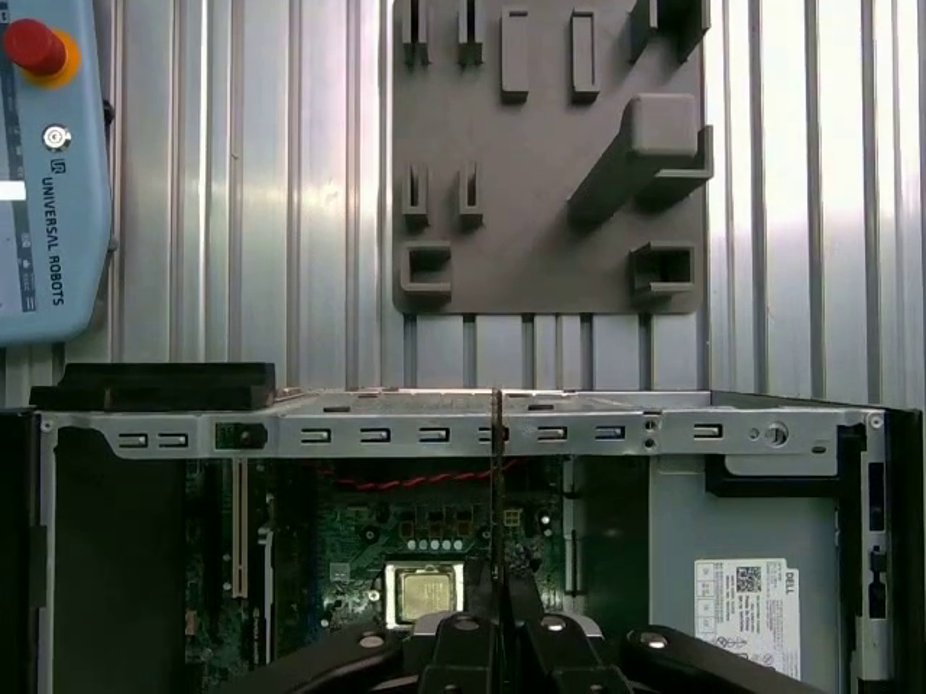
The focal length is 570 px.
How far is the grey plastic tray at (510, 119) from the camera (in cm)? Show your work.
True size ≈ 19.9 cm
Edge pixels: (394, 156), (709, 156)
Size in pixels = 709 - 394 = 315 px
Distance from the camera = focal length · true size / size in pixels = 570 · 19.9 / 315 = 36.0 cm
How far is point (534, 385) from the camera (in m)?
0.381
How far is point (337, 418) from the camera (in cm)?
21.3
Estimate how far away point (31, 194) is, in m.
0.345
